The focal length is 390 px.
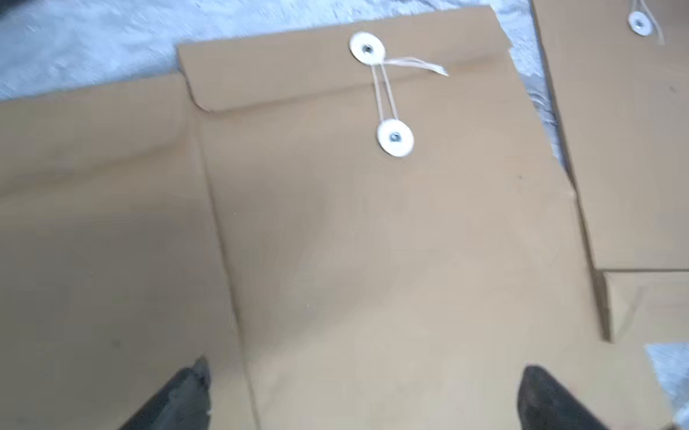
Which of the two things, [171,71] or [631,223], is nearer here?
[171,71]

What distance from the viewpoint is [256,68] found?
0.241 meters

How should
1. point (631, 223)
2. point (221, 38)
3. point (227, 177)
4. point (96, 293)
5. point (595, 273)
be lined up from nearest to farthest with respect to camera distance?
point (96, 293), point (227, 177), point (221, 38), point (595, 273), point (631, 223)

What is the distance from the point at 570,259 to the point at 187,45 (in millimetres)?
279

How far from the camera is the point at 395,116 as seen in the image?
25.5 cm

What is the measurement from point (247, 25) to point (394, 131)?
11.6 centimetres

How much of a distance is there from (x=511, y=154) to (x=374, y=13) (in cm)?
13.8

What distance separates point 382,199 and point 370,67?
0.287 ft

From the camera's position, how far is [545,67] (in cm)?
30.1

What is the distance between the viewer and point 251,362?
206mm

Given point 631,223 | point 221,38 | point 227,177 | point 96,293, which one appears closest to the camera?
point 96,293

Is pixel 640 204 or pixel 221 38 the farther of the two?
pixel 640 204

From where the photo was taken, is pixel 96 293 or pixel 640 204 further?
pixel 640 204

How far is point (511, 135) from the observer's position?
27.4 centimetres

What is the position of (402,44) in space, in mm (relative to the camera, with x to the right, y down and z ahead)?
(43, -117, 273)

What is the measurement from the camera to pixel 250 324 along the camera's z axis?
0.686 ft

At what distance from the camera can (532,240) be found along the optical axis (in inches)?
10.19

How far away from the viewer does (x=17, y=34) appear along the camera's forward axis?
0.217 meters

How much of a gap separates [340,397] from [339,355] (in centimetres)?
1.9

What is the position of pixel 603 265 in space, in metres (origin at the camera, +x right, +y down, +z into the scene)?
(0.179, 0.032, 0.267)

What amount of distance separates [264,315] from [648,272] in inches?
10.54

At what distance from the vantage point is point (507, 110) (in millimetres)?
279

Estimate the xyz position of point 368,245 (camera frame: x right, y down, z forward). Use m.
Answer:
(0.014, 0.015, 0.232)
